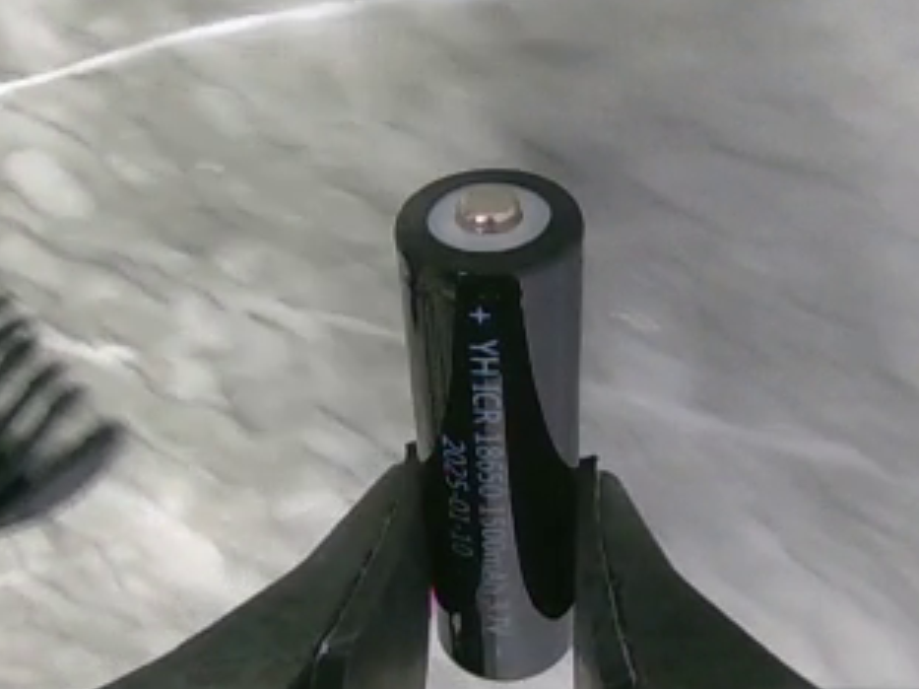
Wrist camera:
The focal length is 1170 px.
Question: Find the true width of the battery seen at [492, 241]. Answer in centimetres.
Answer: 1.7

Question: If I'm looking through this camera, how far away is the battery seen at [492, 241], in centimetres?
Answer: 11.0

